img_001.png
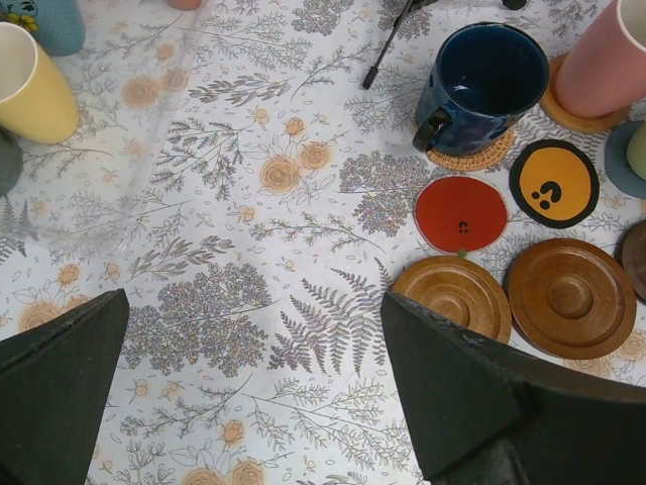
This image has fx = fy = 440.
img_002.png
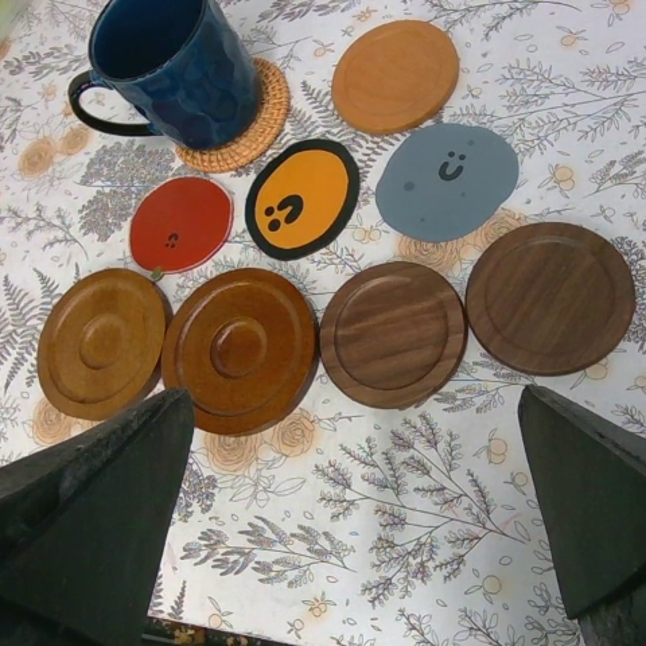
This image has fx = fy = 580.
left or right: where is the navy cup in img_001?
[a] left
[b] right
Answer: [b] right
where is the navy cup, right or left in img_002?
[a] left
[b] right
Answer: [a] left
